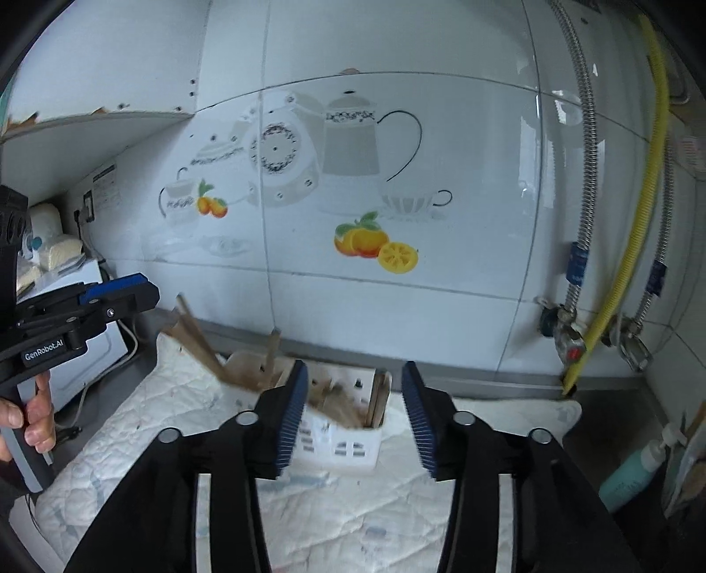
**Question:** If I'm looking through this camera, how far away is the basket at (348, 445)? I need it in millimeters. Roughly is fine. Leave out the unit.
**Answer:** 279

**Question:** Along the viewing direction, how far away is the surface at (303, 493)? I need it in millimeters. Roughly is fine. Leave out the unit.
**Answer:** 275

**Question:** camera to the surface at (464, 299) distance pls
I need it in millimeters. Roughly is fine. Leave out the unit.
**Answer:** 300

